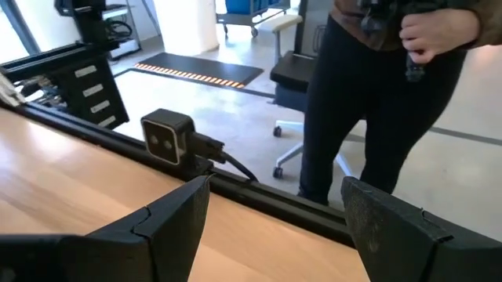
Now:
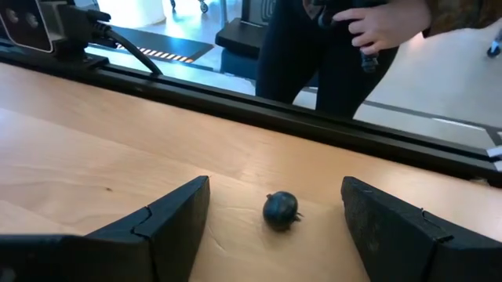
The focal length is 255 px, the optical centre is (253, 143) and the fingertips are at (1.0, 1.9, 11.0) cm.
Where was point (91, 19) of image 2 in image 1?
[209, 145]
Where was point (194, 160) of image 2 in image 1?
out of view
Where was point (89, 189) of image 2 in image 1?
out of view
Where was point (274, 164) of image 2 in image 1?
out of view
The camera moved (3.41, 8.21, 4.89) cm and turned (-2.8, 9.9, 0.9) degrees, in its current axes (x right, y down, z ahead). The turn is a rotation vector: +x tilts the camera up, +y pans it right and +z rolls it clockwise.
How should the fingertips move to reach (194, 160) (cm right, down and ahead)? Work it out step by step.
Match in image 1: out of view, so can't triangulate
Estimated depth ≈ 13.8 cm
Right of the camera = (x − centre x) × depth / focal length = (194 − 253) × 13.8 / 255 = -3.2 cm
Down from the camera = (y − centre y) × depth / focal length = (160 − 143) × 13.8 / 255 = 0.9 cm
From the fingertips = (right, down, depth) − fingertips = (-3.2, 0.9, 13.8) − (1.0, 1.9, 11.0) = (-4.2, -1.0, 2.8) cm
Is that point where the fingertips would close? no
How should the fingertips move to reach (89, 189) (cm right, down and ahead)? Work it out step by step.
Match in image 1: out of view, so can't triangulate
Estimated depth ≈ 11.6 cm
Right of the camera = (x − centre x) × depth / focal length = (89 − 253) × 11.6 / 255 = -7.5 cm
Down from the camera = (y − centre y) × depth / focal length = (189 − 143) × 11.6 / 255 = 2.1 cm
From the fingertips = (right, down, depth) − fingertips = (-7.5, 2.1, 11.6) − (1.0, 1.9, 11.0) = (-8.5, 0.2, 0.6) cm
Is that point where the fingertips would close? no
